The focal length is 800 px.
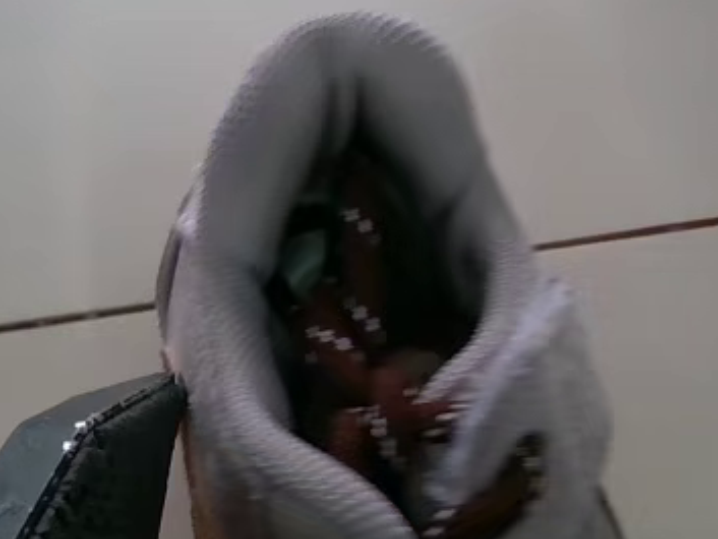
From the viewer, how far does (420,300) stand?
0.111 metres

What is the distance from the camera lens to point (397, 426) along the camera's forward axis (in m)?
0.091

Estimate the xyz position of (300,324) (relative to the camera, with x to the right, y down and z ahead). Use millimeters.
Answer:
(-8, 7, 109)

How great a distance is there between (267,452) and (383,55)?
52 mm

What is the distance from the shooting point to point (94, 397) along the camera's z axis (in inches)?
3.38

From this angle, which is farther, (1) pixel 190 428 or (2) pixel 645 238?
(2) pixel 645 238

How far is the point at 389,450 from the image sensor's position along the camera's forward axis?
0.090 meters

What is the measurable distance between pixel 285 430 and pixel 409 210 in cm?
3.5

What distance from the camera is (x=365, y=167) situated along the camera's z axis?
111mm

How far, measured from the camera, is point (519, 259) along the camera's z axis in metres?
0.106

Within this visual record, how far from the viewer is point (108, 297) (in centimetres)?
19.7

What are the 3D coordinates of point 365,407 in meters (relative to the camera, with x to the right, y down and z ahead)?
(0.001, 0.017, 0.095)

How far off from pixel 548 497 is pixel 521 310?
23 mm

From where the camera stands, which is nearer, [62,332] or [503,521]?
[503,521]

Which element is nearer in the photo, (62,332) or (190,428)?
(190,428)

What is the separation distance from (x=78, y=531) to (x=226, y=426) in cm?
2.7

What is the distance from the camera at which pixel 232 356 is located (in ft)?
0.330

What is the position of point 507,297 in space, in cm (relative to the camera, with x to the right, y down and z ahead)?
(1.9, 0.4, 9.9)

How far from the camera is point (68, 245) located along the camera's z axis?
0.203 m

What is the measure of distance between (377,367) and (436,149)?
3.0 centimetres
